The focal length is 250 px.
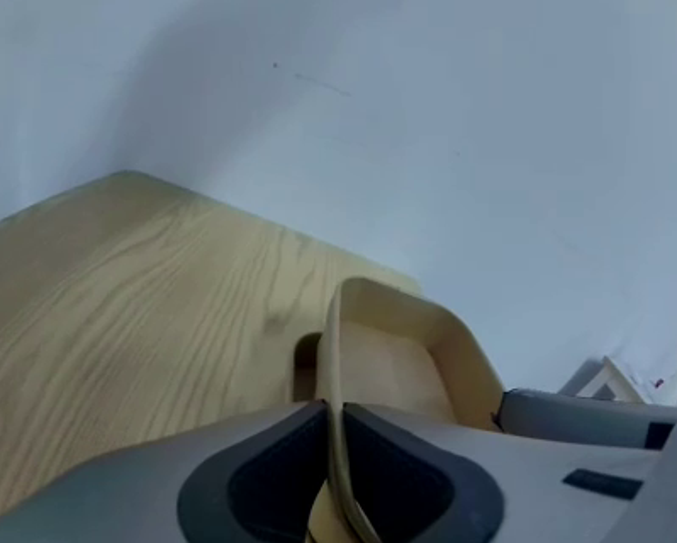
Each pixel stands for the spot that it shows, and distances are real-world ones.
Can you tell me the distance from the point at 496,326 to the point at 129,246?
74.3 cm

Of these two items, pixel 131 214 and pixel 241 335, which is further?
pixel 131 214

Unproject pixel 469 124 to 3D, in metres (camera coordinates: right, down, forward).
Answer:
(0.221, -0.250, 0.372)

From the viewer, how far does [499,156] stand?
1.301 feet

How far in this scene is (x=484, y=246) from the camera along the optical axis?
48.0cm

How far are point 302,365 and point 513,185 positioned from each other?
485 mm

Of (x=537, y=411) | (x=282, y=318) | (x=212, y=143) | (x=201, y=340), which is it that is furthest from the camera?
(x=212, y=143)

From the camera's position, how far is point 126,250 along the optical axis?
23.2cm

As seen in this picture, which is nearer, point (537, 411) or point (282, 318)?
point (537, 411)

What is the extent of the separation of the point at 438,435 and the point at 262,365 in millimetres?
166

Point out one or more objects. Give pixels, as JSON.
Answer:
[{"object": "thin wall", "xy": [336, 399]}, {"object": "tabletop", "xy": [53, 331]}]

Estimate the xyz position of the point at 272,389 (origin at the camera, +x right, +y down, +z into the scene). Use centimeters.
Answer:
(-5.3, 9.5, 19.1)

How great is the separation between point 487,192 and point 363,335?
1.319 feet

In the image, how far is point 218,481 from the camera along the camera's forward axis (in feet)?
0.156

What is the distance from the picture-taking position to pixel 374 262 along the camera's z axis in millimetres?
487

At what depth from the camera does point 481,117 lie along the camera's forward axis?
14.41 inches

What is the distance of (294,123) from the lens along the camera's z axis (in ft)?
1.206

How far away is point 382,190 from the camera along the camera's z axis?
0.425 meters
